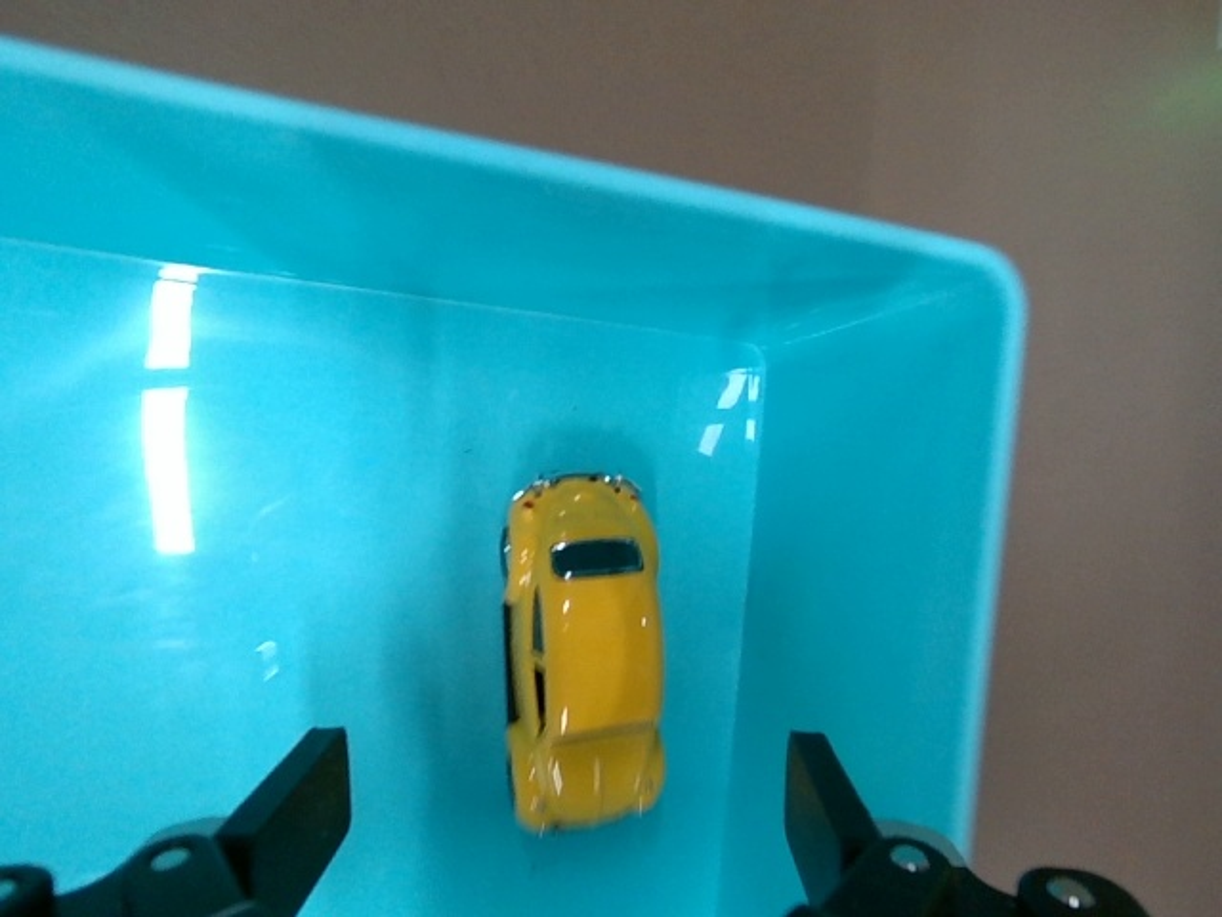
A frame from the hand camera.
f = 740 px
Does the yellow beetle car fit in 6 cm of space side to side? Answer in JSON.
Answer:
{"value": true}
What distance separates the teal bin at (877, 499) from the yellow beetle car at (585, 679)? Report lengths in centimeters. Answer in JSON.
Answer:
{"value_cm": 8.7}
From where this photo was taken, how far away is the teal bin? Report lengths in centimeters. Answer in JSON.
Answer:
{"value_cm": 19.1}
